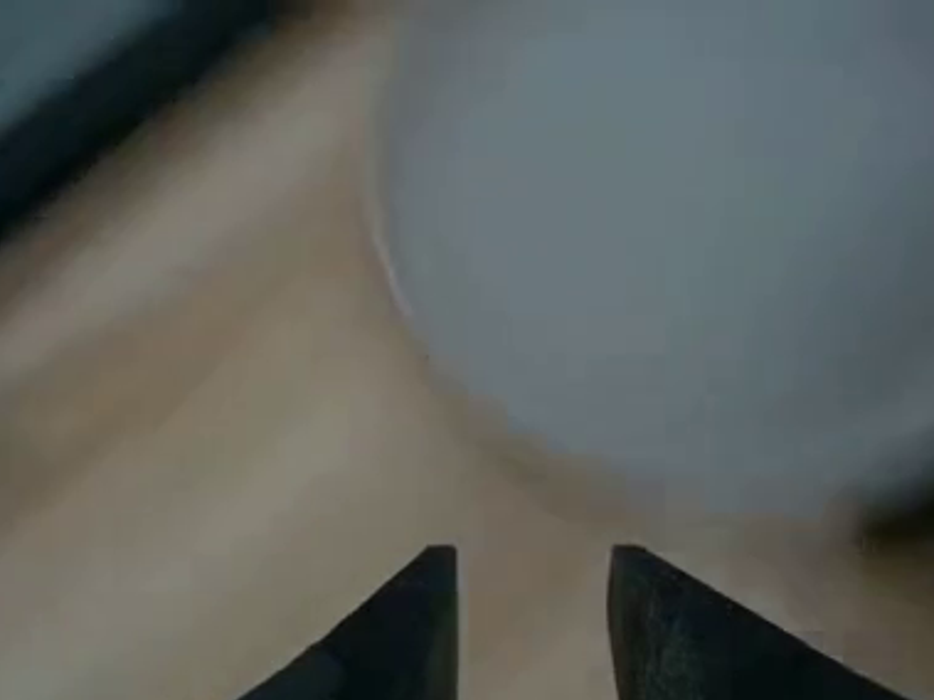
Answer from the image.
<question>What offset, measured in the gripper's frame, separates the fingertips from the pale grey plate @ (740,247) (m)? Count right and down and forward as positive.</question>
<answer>(0.056, -0.035, 0.108)</answer>
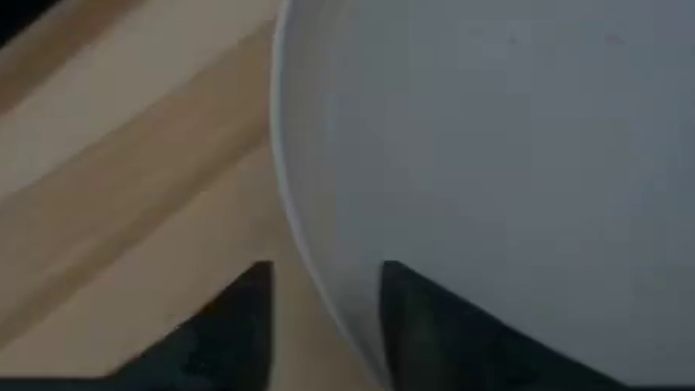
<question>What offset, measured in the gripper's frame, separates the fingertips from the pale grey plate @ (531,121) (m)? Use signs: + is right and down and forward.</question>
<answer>(0.045, -0.034, 0.015)</answer>
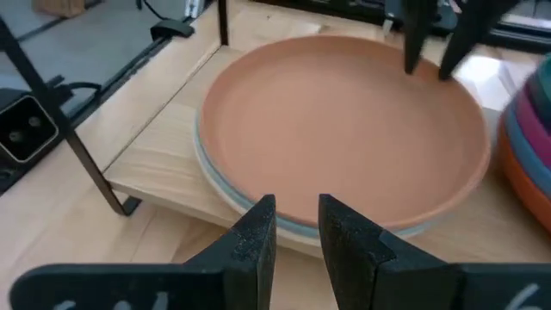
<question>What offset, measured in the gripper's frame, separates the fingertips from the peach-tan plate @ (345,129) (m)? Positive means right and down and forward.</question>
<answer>(0.042, -0.002, 0.105)</answer>
